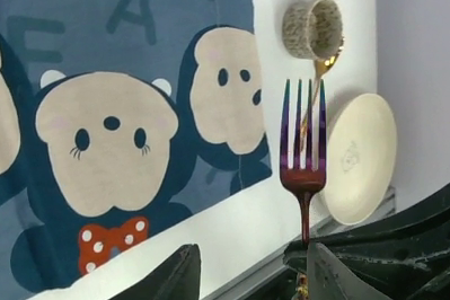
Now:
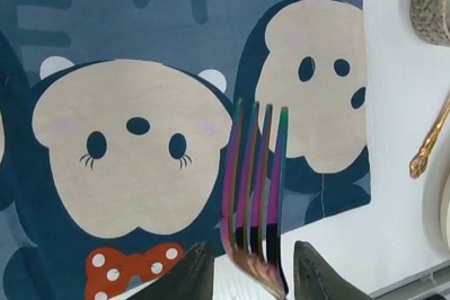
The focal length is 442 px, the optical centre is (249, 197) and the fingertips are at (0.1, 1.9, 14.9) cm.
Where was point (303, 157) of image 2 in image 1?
[226, 142]
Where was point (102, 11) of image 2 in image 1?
[84, 36]
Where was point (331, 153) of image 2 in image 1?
[243, 139]
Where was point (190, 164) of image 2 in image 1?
[149, 152]
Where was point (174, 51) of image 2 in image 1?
[135, 65]
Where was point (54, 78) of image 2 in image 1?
[51, 87]
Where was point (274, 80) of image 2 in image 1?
[202, 86]
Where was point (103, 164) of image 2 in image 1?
[87, 154]
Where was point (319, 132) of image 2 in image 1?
[234, 123]
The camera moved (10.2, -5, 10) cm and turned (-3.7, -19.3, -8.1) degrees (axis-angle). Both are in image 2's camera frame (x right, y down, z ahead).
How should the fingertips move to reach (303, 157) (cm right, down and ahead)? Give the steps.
In image 1: (226, 142)
Lens distortion: small
Corrected for the turn = (226, 142) rotated by (3.7, 19.3, 8.1) degrees = (389, 118)
Parallax in x = 389 - 303 = 86 px
Pixels from centre = 389 - 249 = 140 px
Depth = (focal length * move right - pixels from centre * move ahead) / parallax = (442 * 10.2 - 140 * 10) / 86 = (4508.4 - 1400) / 86 = 3108.4 / 86 = 36.1 cm
Right of the camera = (x - centre x) * depth / focal length = (303 - 249) * 36.1 / 442 = 4.4 cm
Down from the camera = (y - centre y) * depth / focal length = (157 - 197) * 36.1 / 442 = -3.3 cm
From the fingertips = (right, down, depth) - fingertips = (4.4, -3.3, 36.1) - (0.1, 1.9, 14.9) = (4.3, -5.2, 21.2) cm
Between the fingers? no
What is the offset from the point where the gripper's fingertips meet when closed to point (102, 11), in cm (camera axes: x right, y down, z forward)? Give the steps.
In image 1: (84, 36)
Lens distortion: small
Corrected for the turn = (84, 36) rotated by (3.7, 19.3, 8.1) degrees = (262, 2)
Parallax in x = 262 - 102 = 160 px
Pixels from centre = 262 - 249 = 13 px
Depth = (focal length * move right - pixels from centre * move ahead) / parallax = (442 * 10.2 - 13 * 10) / 160 = (4508.4 - 130) / 160 = 4378.4 / 160 = 27.4 cm
Right of the camera = (x - centre x) * depth / focal length = (102 - 249) * 27.4 / 442 = -9.1 cm
Down from the camera = (y - centre y) * depth / focal length = (11 - 197) * 27.4 / 442 = -11.5 cm
From the fingertips = (right, down, depth) - fingertips = (-9.1, -11.5, 27.4) - (0.1, 1.9, 14.9) = (-9.2, -13.4, 12.5) cm
Between the fingers? no
